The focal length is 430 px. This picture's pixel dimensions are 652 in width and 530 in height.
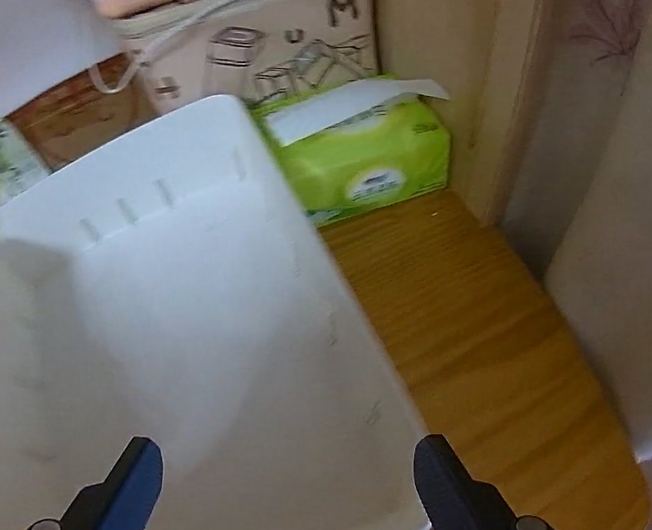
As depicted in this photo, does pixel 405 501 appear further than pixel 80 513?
Yes

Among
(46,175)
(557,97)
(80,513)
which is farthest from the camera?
(46,175)

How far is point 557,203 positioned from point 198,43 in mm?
262

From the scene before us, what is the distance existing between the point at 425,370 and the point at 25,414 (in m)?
0.28

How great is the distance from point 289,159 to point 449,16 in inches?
5.73

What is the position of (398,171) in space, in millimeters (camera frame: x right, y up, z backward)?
(53, 69, -303)

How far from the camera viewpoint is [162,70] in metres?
0.27

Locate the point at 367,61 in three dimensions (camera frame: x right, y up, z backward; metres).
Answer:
(0.037, 0.170, -0.327)

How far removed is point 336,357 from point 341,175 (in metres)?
0.12

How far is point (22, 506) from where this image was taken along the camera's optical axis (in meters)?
0.18

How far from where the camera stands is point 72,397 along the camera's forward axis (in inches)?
10.48

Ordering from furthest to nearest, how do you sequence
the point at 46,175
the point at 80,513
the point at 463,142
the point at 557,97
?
1. the point at 46,175
2. the point at 463,142
3. the point at 557,97
4. the point at 80,513

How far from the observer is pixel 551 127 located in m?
0.22

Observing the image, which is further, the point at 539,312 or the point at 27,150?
the point at 27,150

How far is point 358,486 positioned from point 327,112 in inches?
9.01

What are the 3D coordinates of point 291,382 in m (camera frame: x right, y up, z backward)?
(-0.022, -0.074, -0.261)

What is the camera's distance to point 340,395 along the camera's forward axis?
253 mm

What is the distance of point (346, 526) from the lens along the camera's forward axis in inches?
8.27

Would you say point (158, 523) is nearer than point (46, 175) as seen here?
Yes

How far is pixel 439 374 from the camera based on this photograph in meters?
0.25

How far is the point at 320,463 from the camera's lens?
0.23m

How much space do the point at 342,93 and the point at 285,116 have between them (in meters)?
0.04

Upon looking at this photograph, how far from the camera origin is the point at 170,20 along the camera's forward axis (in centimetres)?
24.0
